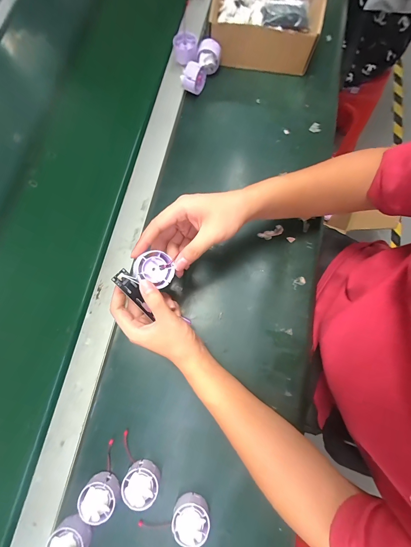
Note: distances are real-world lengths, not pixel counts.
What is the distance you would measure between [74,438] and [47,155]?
492 mm

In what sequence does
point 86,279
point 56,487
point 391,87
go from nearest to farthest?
point 56,487, point 86,279, point 391,87

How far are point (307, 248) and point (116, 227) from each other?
32.8cm

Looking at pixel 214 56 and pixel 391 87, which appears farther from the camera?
pixel 391 87

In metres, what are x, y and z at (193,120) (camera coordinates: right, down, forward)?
(-0.028, -0.305, 0.524)

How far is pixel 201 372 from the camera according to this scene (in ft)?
0.995

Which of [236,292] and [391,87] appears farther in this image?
[391,87]

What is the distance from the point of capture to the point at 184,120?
52.1 centimetres

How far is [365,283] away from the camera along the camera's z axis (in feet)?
1.316

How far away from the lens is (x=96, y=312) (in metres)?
0.387

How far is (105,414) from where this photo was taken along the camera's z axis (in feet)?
1.120

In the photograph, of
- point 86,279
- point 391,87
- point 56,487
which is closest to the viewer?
point 56,487

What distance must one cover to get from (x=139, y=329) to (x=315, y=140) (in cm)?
48.5

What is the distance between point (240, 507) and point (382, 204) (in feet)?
1.515

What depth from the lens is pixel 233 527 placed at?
0.313 metres

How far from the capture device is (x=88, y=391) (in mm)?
350

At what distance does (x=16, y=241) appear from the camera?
446 millimetres

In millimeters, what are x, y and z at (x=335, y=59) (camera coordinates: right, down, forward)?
(290, -479, 611)

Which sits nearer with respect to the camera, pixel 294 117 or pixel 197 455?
pixel 197 455

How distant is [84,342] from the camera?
1.216 feet

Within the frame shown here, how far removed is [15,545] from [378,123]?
1892mm

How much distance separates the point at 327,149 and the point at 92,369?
570mm

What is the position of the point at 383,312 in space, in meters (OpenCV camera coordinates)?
(0.235, 0.055, 0.343)
